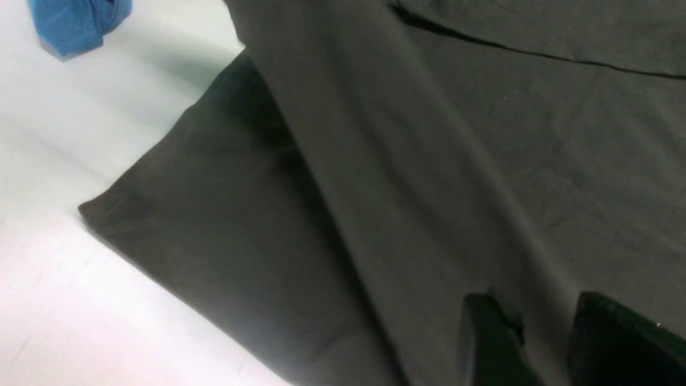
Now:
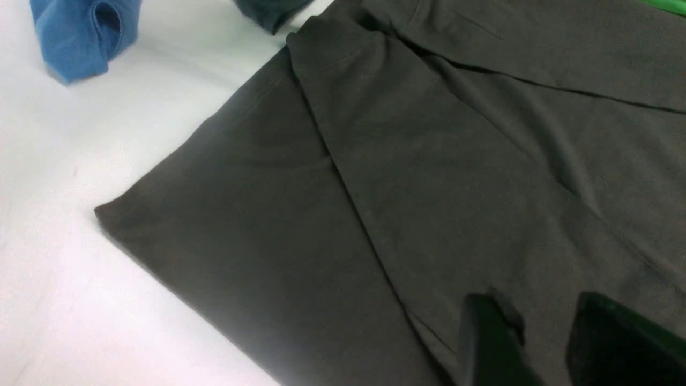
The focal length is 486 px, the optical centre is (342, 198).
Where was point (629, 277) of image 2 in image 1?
[629, 257]
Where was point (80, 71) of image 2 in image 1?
[74, 45]
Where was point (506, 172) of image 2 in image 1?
[506, 151]
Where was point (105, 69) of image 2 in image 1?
[99, 43]
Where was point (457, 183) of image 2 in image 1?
[457, 162]
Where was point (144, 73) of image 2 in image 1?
[138, 50]
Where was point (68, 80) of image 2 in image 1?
[62, 54]
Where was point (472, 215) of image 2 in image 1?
[471, 194]
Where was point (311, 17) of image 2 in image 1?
out of view
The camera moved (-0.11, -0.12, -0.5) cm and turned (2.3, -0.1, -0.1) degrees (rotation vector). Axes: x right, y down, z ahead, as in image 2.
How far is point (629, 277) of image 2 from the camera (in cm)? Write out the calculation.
Same point in image 1: (629, 257)
Lens distortion: small
With the camera's turn undone = (629, 257) rotated by (-2.3, 0.1, 0.1) degrees = (632, 277)
Disparity in x = 632 − 629 = 3 px, too small to triangulate
Depth ≈ 37.7 cm
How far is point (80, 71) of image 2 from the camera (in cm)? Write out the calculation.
Same point in image 1: (74, 45)
Lens distortion: small
With the camera's turn undone = (74, 45) rotated by (-2.3, 0.1, 0.1) degrees = (78, 66)
Disparity in y = 66 − 71 = -5 px, too small to triangulate
Depth ≈ 50.9 cm
